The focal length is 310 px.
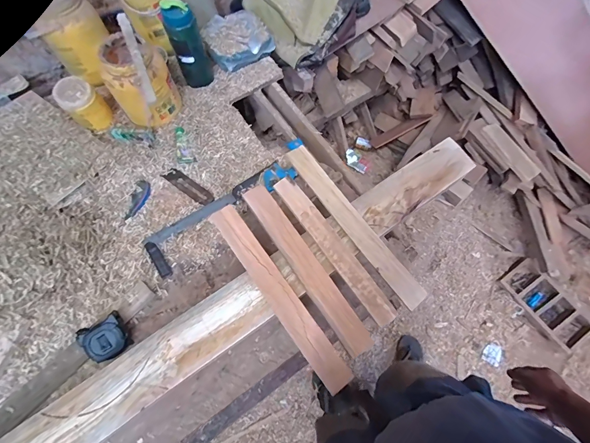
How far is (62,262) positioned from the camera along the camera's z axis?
0.71 m

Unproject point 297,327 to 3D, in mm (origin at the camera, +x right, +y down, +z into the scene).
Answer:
(4, 209, 607)

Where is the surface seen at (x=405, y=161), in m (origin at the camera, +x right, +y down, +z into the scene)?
(0.520, -0.283, 1.454)

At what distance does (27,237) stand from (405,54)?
1.38 metres

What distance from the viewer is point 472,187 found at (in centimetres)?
138.9

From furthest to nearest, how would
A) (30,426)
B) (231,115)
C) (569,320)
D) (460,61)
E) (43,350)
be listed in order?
(460,61)
(569,320)
(231,115)
(43,350)
(30,426)

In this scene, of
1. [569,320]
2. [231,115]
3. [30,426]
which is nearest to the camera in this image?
[30,426]

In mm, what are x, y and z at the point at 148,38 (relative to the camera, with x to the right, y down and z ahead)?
(-459, -571, 959)

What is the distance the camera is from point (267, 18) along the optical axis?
109.0 centimetres

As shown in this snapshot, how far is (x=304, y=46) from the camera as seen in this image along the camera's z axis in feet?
3.43

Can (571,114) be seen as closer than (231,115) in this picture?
No

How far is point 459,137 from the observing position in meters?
1.32

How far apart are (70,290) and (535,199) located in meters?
1.74

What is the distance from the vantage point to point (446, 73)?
1517mm

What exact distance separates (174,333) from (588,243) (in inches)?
72.28

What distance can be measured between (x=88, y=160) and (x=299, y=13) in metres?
0.81

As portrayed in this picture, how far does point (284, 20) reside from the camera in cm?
106.3

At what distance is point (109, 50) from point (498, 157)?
1468 mm

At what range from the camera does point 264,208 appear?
68.3cm

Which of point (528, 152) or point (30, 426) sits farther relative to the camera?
point (528, 152)

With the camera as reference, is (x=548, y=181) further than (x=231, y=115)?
Yes

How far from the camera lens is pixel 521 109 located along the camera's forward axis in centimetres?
138.7

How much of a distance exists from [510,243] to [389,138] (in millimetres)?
776
